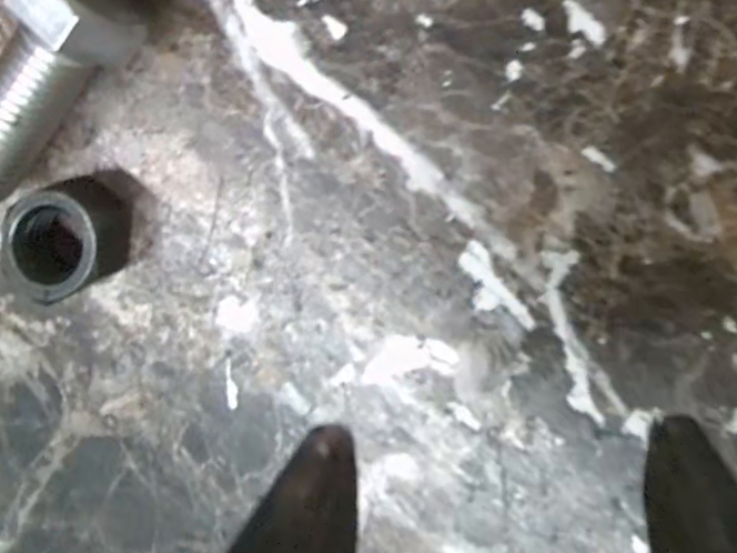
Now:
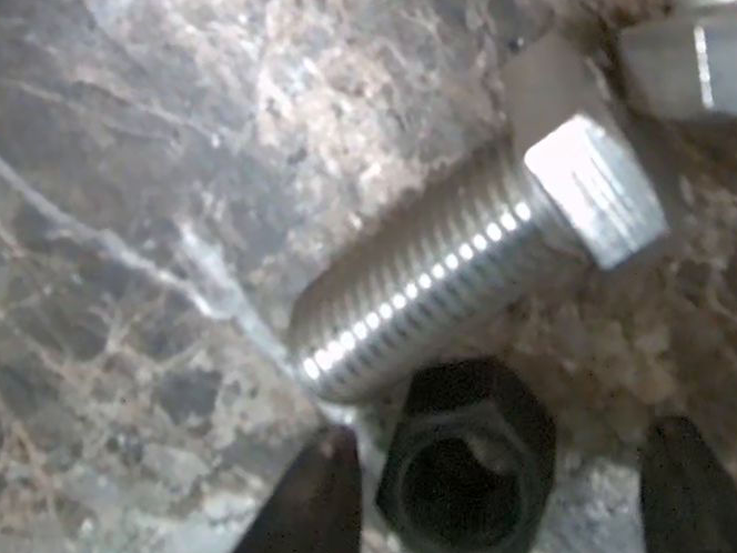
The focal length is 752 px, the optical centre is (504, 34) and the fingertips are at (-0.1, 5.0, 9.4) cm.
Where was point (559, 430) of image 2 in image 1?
[133, 213]
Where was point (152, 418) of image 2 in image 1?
out of view
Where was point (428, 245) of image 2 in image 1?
out of view
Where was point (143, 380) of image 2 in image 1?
out of view
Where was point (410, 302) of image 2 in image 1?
out of view
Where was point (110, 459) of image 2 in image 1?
out of view
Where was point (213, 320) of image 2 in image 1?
out of view
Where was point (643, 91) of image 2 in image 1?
out of view
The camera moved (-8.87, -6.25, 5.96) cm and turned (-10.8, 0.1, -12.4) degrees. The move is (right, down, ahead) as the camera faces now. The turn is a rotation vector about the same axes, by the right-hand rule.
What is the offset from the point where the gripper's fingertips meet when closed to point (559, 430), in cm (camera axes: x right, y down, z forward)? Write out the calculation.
In image 1: (133, 213)
Lens distortion: small
With the camera's turn undone = (133, 213) rotated by (10.8, -0.1, 12.4) degrees = (123, -13)
Parallax in y = -13 - 430 = -443 px
Pixels from centre = -13 - 34 = -47 px
Depth = (focal length × move down - pixels from centre × move ahead) / parallax = (752 × (-6.25) - (-47) × 5.96) / (-443) = (-4700 - (-280.12)) / (-443) = -4419.88 / (-443) = 10.0 cm
Right of the camera ≈ 0.7 cm
Down from the camera ≈ 4.9 cm
From the fingertips = (right, down, depth) - fingertips = (0.7, 4.9, 10.0) - (-0.1, 5.0, 9.4) = (0.8, -0.1, 0.6) cm
Between the fingers? maybe
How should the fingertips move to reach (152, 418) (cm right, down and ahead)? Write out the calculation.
In image 1: out of view, so can't triangulate
Depth by eye ≈ 10.8 cm
Right of the camera ≈ -5.1 cm
Down from the camera ≈ 5.2 cm
From the fingertips = (right, down, depth) - fingertips = (-5.1, 5.2, 10.8) - (-0.1, 5.0, 9.4) = (-5.0, 0.2, 1.4) cm
Between the fingers? maybe
